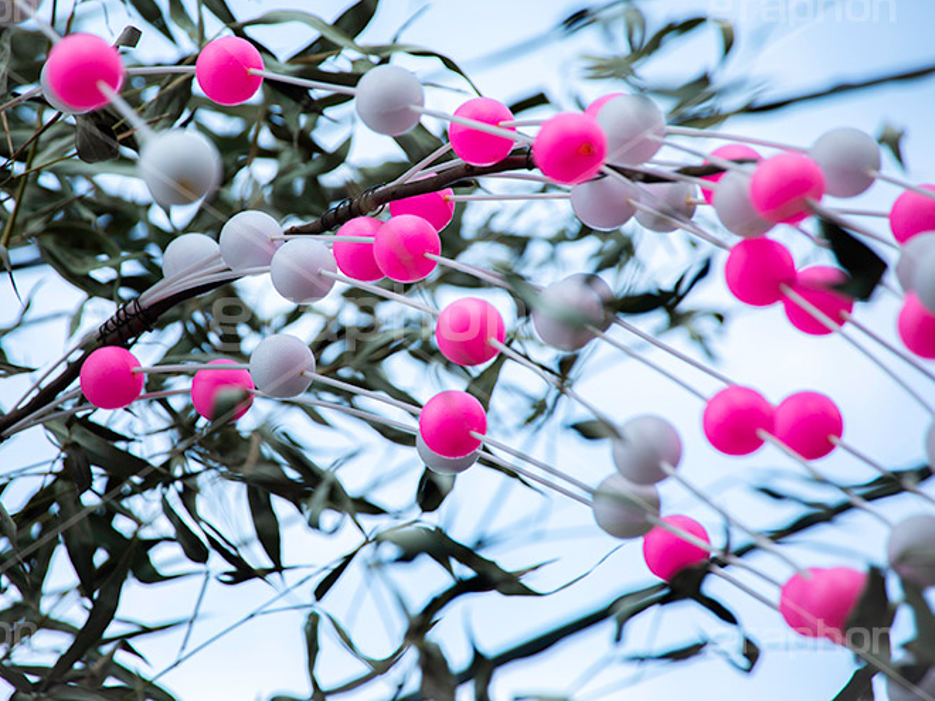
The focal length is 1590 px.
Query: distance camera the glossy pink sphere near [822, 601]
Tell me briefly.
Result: Looks like 79.4 centimetres.
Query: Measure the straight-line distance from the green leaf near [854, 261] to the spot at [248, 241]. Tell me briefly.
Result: Around 34.7 centimetres.
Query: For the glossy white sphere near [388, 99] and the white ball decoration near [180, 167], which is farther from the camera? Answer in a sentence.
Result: My answer is the glossy white sphere.
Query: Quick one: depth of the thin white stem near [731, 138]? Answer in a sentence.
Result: It's roughly 84.8 centimetres from the lens.
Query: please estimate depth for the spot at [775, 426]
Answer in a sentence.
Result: I'd say 85.9 centimetres.
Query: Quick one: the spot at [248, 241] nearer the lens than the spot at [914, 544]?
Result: no
